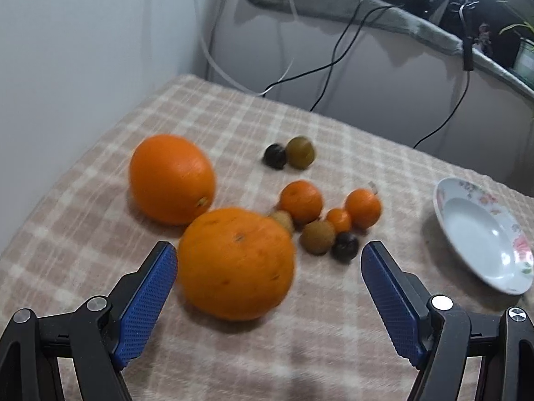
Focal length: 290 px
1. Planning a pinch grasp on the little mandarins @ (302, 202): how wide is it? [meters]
Maybe 0.040 m.
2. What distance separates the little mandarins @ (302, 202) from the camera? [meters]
That's 0.239 m.
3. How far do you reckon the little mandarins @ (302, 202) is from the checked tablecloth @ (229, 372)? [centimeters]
Best guess: 14.6 cm.
